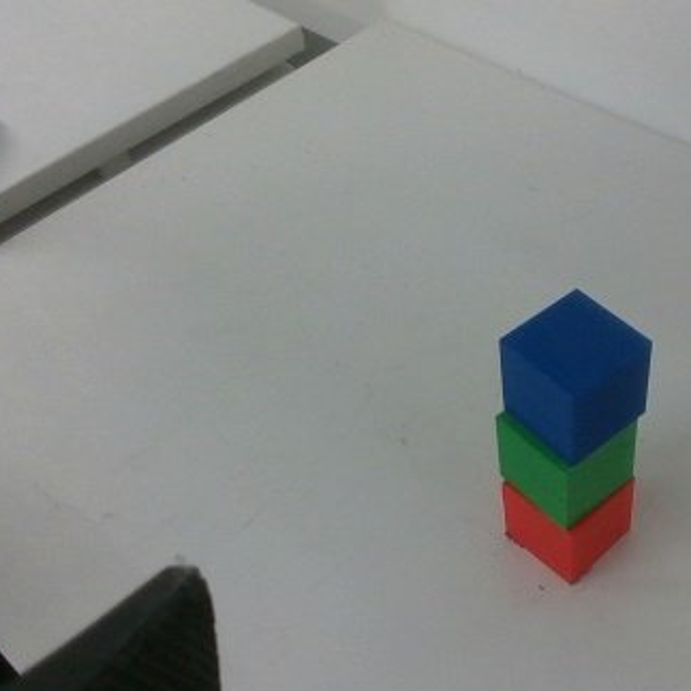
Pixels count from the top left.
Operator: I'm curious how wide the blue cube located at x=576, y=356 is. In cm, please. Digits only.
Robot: 6.9
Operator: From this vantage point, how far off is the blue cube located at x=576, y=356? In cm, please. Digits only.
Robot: 43.4
